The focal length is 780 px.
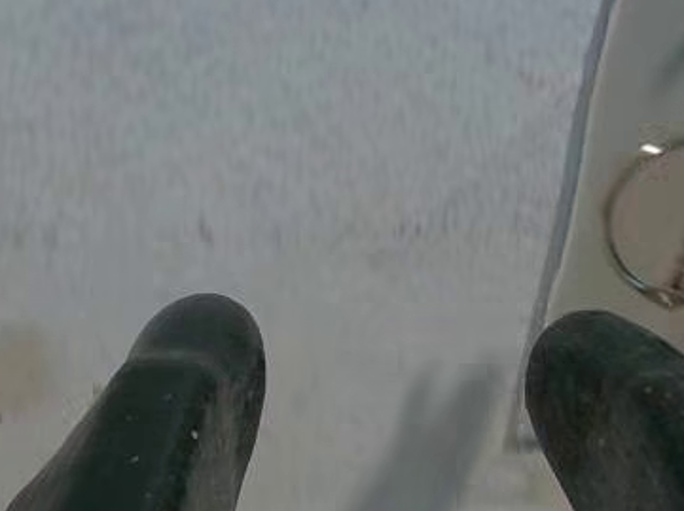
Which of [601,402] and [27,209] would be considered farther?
[27,209]

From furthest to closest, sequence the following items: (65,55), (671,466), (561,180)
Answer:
(561,180) → (65,55) → (671,466)

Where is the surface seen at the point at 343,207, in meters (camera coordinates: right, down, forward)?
(0.001, -0.011, 0.182)

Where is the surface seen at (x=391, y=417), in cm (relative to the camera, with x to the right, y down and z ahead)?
(1.4, 4.5, 20.9)

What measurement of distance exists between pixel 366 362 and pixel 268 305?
0.105ft

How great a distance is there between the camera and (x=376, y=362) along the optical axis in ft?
0.659

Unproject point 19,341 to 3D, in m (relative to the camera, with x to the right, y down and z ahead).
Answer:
(-0.073, 0.020, 0.175)

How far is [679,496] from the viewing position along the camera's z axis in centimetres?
6.5

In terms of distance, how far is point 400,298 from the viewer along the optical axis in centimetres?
19.5

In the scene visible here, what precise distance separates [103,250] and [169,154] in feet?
0.087

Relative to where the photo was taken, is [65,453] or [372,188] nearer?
[65,453]

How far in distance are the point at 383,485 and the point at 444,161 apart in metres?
0.096

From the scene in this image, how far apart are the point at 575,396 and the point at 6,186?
4.92 inches

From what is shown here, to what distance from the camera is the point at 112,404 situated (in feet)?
0.235

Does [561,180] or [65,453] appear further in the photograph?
[561,180]

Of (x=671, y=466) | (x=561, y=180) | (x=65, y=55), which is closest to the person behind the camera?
(x=671, y=466)

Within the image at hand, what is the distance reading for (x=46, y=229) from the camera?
167 mm

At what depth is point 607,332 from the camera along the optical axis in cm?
9.2

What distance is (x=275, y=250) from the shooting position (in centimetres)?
18.1

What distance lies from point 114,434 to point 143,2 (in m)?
0.111

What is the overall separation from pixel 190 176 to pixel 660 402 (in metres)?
0.120

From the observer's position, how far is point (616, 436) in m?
0.079

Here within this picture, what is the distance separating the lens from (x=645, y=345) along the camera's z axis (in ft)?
0.283
